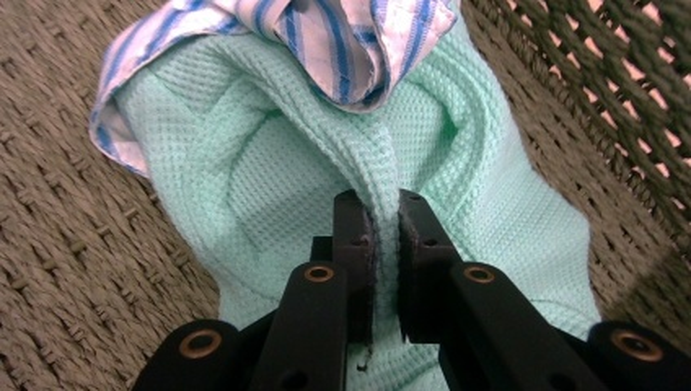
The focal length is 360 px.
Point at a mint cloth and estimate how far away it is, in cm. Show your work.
Pixel: (255, 150)
Edge pixels: (214, 275), (512, 124)
Apparent span = sqrt((512 - 214)^2 + (275 - 124)^2) = 334 px
Actual span: about 10.0 cm
Distance = focal length * actual span / apparent span = 360 * 10.0 / 334 = 10.8 cm
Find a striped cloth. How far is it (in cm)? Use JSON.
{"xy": [351, 69], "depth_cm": 8.9}
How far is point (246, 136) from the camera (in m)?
0.105
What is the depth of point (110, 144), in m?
0.099
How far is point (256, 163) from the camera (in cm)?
10.7
